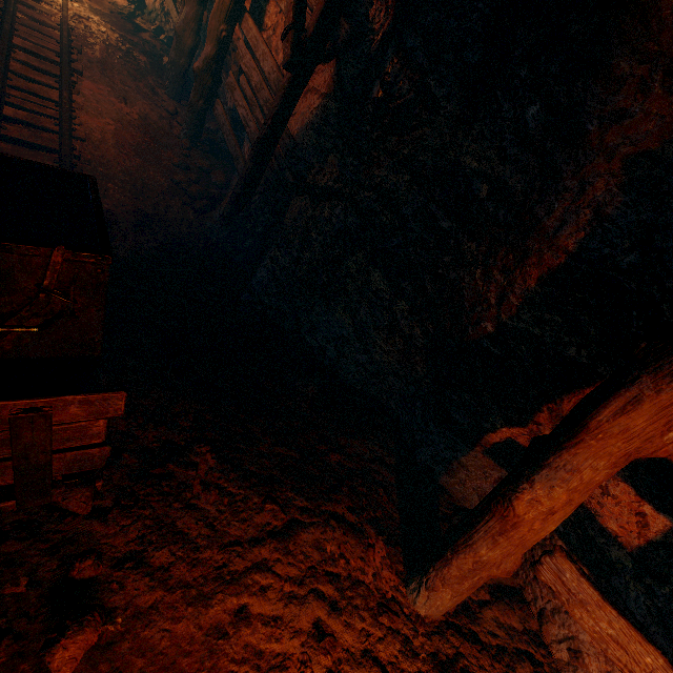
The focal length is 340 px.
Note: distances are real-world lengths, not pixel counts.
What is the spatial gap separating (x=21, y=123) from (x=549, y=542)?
25.4ft

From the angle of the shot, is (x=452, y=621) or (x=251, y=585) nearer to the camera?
(x=251, y=585)

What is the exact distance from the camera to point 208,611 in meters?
1.95

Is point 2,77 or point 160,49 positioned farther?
point 160,49

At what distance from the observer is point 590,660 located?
2.40m

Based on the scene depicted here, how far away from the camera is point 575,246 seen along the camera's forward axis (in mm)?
2211

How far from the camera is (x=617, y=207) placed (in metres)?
2.05

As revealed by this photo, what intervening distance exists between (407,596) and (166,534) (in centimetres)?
182

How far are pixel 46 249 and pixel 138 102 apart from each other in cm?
649

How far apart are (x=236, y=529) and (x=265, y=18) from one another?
22.7 ft

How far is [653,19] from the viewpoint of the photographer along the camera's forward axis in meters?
1.74

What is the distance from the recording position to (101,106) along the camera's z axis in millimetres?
5543

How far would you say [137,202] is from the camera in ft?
16.5

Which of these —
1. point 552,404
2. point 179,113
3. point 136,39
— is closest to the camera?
point 552,404

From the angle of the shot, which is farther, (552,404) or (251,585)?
(552,404)

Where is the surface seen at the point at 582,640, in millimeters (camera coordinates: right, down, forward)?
(1799, 2230, 2465)

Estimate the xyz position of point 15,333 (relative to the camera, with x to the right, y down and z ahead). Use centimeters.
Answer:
(-165, -1, 173)

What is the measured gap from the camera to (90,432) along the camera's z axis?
194 centimetres

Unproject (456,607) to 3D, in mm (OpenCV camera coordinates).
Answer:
(943, 2120, 2635)

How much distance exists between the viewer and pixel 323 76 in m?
4.05

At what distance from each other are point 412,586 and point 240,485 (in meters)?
1.50

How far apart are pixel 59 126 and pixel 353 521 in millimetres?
6422

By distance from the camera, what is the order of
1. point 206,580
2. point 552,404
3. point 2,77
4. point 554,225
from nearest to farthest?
point 206,580 < point 554,225 < point 552,404 < point 2,77
